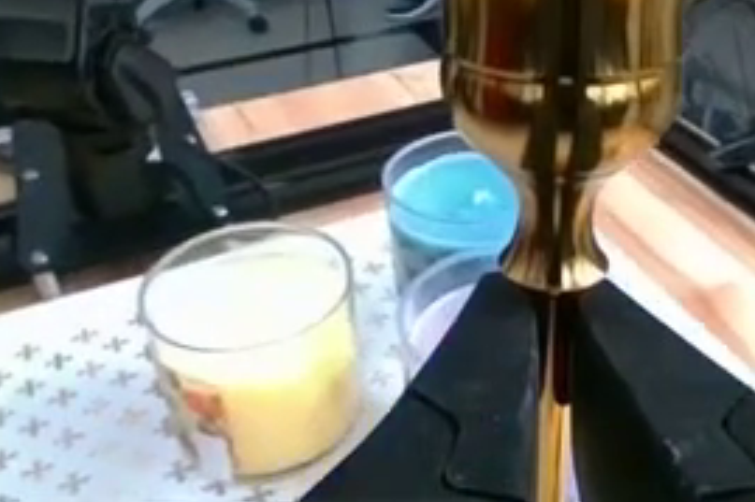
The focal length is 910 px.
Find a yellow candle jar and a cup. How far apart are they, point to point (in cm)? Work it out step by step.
Yellow candle jar: pixel (248, 290), depth ≈ 22.7 cm
Cup: pixel (447, 192), depth ≈ 26.9 cm
Gap across the image ≈ 5.4 cm
Depth gap = 26.9 - 22.7 = 4.2 cm
Distance = √(gap across the image² + depth gap²) = √(5.4² + 4.2²) = 6.8 cm
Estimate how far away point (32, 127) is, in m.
0.684
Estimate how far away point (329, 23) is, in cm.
311.4
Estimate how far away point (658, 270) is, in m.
0.542
